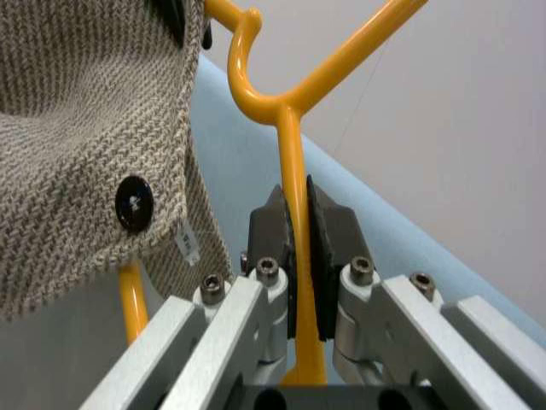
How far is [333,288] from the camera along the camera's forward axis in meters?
0.09

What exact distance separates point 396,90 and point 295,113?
0.53 metres

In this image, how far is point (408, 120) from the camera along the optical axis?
56.4 cm

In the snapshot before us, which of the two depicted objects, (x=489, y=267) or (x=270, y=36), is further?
(x=270, y=36)

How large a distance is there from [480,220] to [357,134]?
0.26 m

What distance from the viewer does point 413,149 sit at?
560mm

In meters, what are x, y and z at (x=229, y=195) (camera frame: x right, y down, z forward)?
(-0.093, -0.019, 0.640)

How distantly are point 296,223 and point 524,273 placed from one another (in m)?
0.56

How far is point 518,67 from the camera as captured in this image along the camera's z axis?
0.48m

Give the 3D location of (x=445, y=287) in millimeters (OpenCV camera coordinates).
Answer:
(280, 97, 439)

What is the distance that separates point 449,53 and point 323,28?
0.854 feet

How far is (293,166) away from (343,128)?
0.53 metres

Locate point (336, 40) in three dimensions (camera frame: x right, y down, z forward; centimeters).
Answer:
(15.1, -28.1, 62.8)

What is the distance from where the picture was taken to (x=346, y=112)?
61.8cm

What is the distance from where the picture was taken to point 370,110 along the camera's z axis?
59.6 centimetres

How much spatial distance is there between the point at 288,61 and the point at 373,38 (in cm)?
59.0

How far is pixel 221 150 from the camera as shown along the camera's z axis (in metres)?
0.66

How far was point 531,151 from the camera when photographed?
0.47 meters

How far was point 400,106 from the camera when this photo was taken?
0.57m
